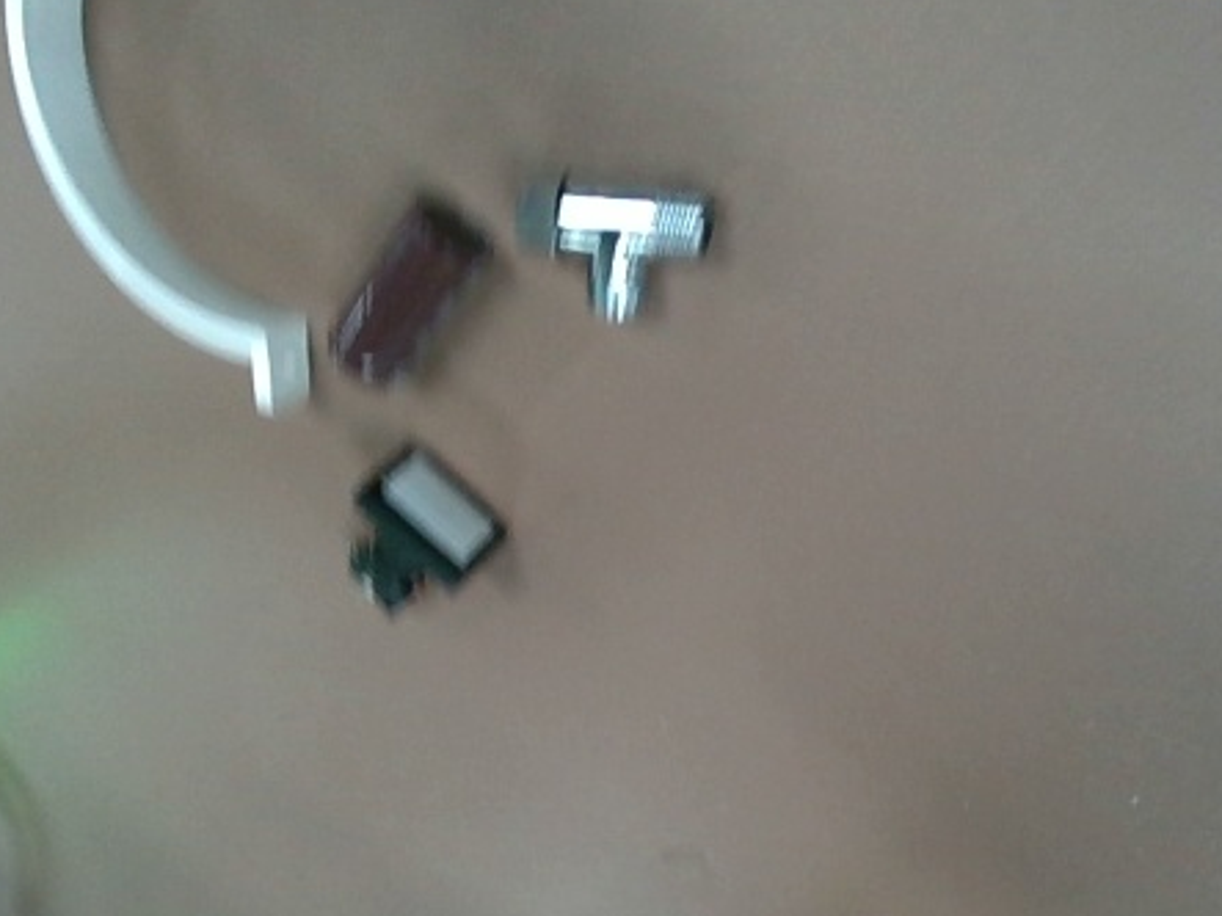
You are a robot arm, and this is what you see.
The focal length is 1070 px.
true width of the brown block	3 centimetres
object length the brown block	6 centimetres
d(the metal T-piece at (624, 224), the brown block at (409, 293))	8 centimetres
